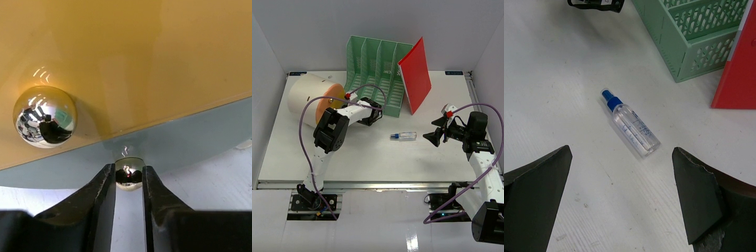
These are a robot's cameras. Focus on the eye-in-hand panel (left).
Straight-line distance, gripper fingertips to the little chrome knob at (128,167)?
0.7 centimetres
